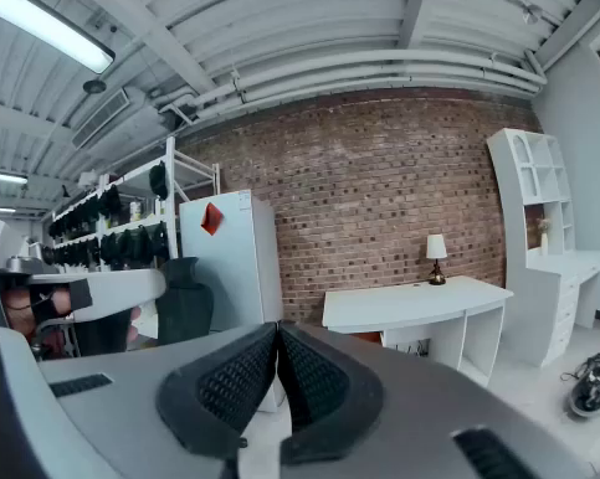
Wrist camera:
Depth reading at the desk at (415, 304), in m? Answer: 1.05
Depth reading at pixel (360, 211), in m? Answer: 1.50
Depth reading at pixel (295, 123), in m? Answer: 1.53
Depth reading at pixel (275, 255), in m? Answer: 1.45
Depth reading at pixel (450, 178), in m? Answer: 1.37
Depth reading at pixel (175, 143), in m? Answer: 1.73
